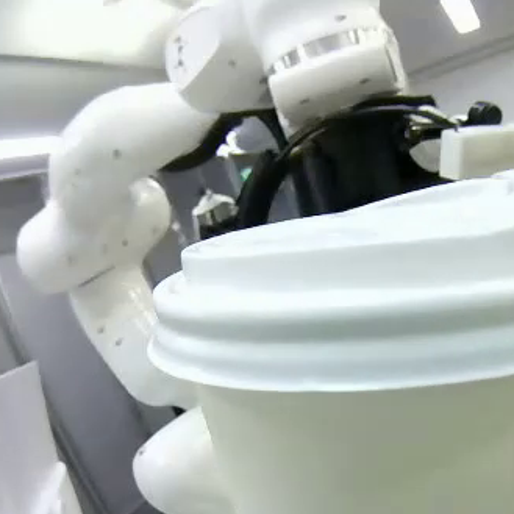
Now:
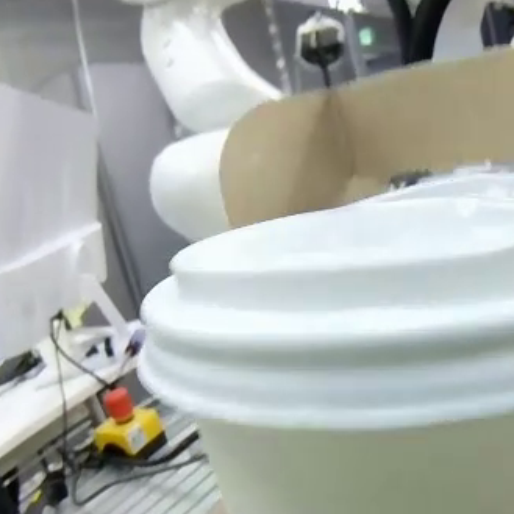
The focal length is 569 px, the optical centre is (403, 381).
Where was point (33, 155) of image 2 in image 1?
[2, 439]
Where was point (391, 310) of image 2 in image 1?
moved
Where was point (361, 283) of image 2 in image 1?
moved
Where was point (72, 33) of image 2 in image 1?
out of view
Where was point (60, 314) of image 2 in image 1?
out of view
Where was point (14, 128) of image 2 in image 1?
out of view
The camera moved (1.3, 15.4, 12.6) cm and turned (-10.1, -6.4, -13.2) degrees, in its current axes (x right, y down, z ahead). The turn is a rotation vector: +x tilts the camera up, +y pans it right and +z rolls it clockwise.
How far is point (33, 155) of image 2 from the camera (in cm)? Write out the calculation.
Same point in image 1: (2, 439)
Lens distortion: too large to triangulate
Depth ≈ 66.7 cm
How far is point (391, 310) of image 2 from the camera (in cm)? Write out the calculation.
Same point in image 1: it moved, so can't triangulate
Depth ≈ 6.0 cm
